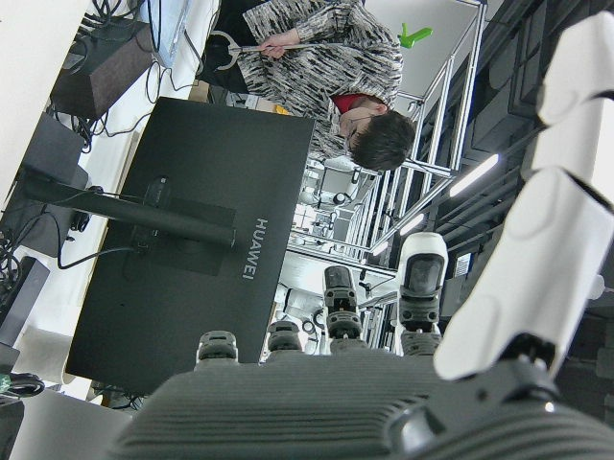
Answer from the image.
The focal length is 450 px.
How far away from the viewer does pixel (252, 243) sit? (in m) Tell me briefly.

0.741 metres, roughly.

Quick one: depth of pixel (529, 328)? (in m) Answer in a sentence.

The camera is 0.089 metres from pixel (529, 328).

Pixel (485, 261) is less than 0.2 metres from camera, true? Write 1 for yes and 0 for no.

1

